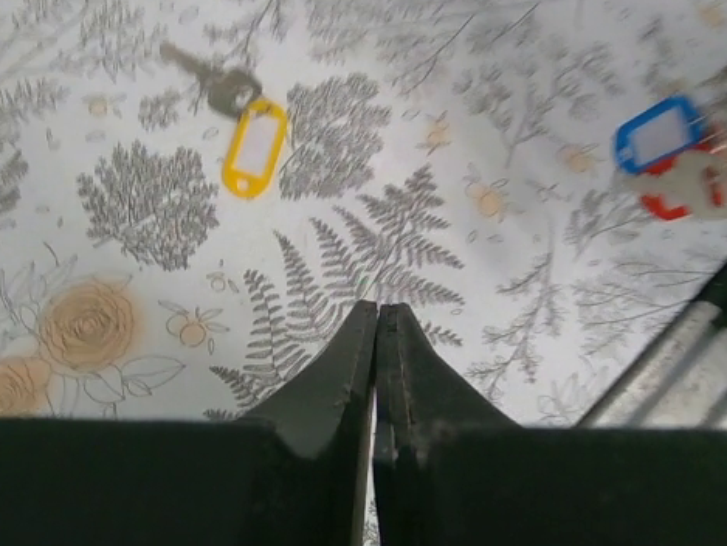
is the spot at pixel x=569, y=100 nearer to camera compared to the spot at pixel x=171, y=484 No.
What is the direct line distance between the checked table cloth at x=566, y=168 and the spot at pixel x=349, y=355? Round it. I can't see the checked table cloth here.
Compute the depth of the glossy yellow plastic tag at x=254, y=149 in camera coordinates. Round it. 29 centimetres.
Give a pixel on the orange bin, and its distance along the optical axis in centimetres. No orange bin in view, so I can't say.
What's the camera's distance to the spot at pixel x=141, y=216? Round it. 27 centimetres.
